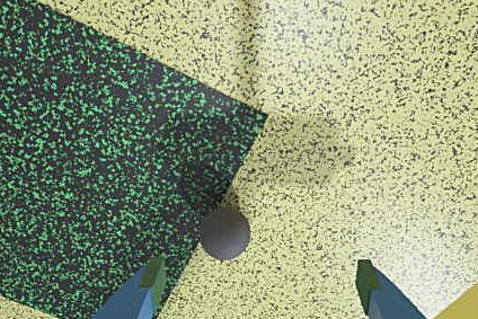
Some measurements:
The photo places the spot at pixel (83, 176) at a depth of 12 in.
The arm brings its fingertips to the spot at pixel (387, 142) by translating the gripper 4 in to the right, 1 in up and 5 in forward.
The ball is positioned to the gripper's left.
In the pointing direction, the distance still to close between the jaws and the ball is 3 in.
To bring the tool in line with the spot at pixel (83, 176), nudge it left.
